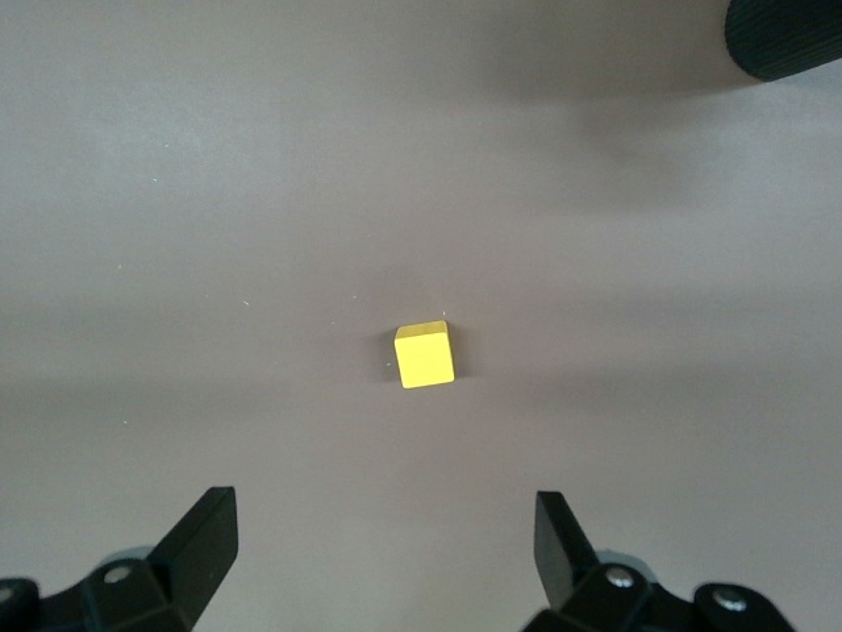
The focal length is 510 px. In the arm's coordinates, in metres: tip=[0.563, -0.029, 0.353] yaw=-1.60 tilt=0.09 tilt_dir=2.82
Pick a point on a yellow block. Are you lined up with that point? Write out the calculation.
Yellow block: at (422, 345)
Where the gripper would land: (419, 306)
Gap right in the picture ≈ 0.005 m
Gap up in the picture ≈ -0.027 m
Picture right, in the arm's axes = (cos(yaw), sin(yaw)) = (cos(-1.60), sin(-1.60)) = (-0.029, -1.000)
Picture up, in the arm's axes = (-sin(yaw), cos(yaw)) = (1.000, -0.029)
Move = gap right × picture right + gap up × picture up = 0.005 × (-0.029, -1.000) + (-0.027) × (1.000, -0.029) = (-0.027, -0.004) m
Target = tip + move = (0.563, -0.029) + (-0.027, -0.004) = (0.536, -0.033) m
Length of the move = √((-0.027)² + (-0.004)²) = 0.027 m
Lined up (within 0.02 m)? 0.027 ≥ 0.02, so no
